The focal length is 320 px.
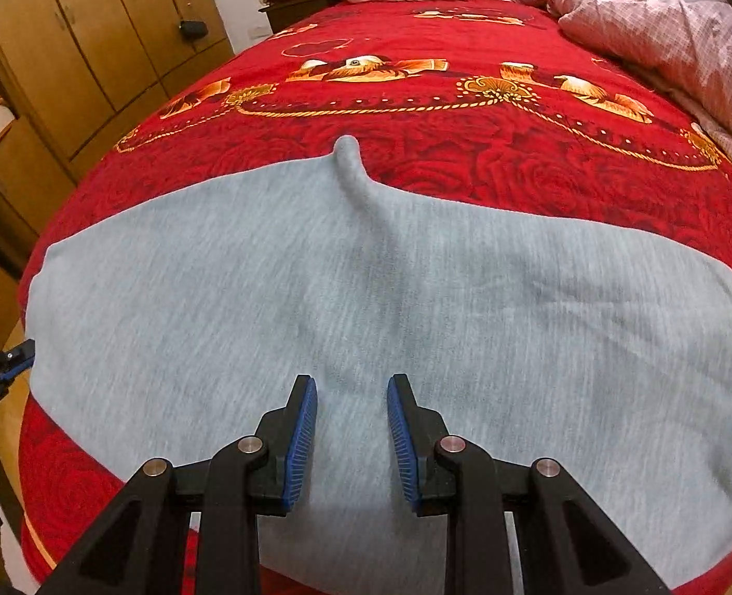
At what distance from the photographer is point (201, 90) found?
0.37 metres

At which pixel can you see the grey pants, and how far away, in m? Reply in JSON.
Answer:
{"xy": [405, 307], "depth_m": 0.131}

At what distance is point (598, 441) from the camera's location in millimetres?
90

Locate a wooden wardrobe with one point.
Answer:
(93,47)

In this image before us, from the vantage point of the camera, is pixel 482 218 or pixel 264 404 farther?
pixel 482 218

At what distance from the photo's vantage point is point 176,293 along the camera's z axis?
154mm

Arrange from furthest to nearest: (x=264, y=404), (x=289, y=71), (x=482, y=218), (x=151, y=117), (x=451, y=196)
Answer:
(x=151, y=117) > (x=289, y=71) > (x=451, y=196) > (x=482, y=218) > (x=264, y=404)

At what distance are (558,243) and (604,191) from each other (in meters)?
0.08

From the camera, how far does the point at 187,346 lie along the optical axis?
138 mm

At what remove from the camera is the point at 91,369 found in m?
0.14

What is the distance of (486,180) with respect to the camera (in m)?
0.17

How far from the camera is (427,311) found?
0.13m

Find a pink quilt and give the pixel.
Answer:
[674, 31]

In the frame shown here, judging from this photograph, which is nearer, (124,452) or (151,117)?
(124,452)

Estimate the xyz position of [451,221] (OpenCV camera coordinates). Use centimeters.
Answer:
(4.1, -3.6, 14.6)

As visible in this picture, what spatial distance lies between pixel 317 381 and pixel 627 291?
0.14 m

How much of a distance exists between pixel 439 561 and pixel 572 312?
109 millimetres

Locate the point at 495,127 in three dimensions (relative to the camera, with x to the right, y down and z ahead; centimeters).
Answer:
(9.7, -12.6, 19.8)

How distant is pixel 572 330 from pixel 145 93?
2161 millimetres

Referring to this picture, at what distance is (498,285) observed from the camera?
0.13 meters
